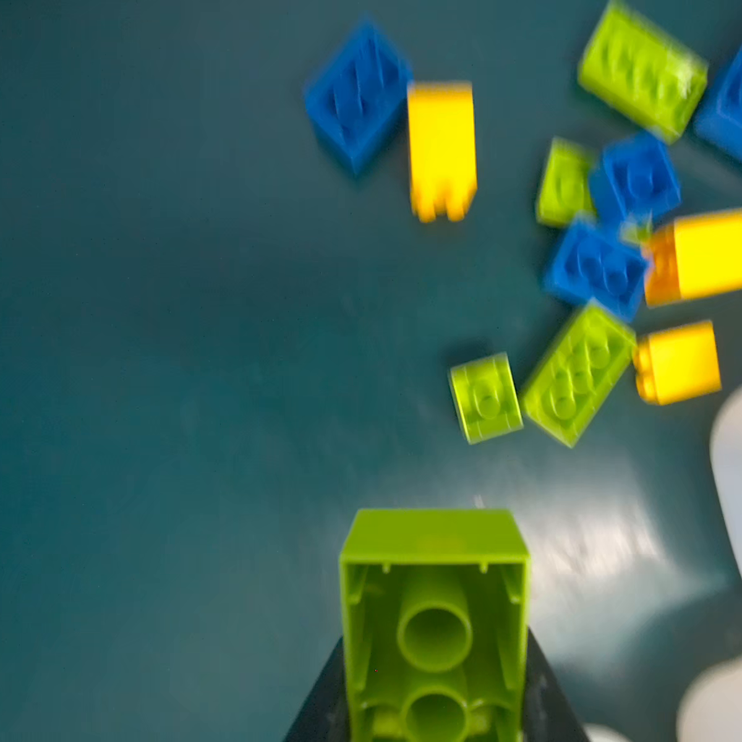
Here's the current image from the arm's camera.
### is a 2.3 centimetres opening between the fingers wide enough for the small green brick located at <587, 359>?
No

### right or left: to end up in the horizontal centre of the frame, which way does the small green brick located at <587, 359> move?
Left

### which way does the yellow brick located at <443, 163> need to move to get to the small green brick located at <587, 359>? left or right?
Right

### On screen, must the small green brick located at <587, 359> move down or up to reach the yellow brick located at <443, 163>?
Up

